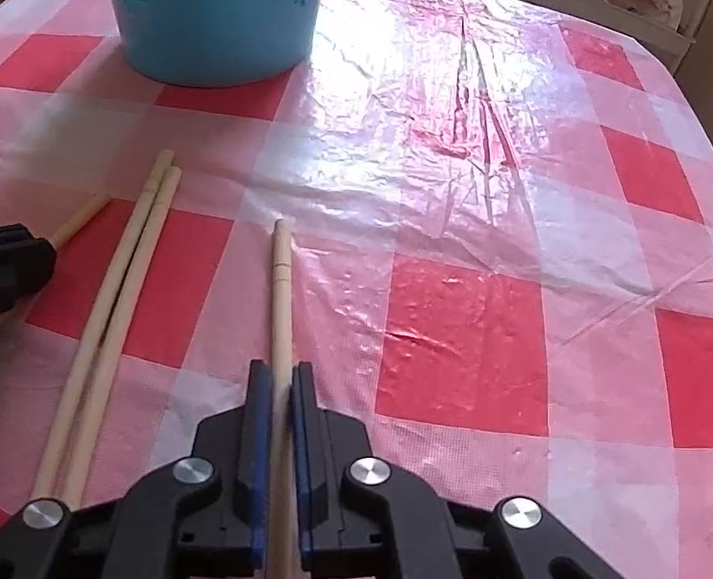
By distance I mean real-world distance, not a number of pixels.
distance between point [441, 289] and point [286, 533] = 8.8 cm.
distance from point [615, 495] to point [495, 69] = 21.3 cm.
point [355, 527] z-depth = 7.3 cm.
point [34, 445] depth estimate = 10.5 cm.
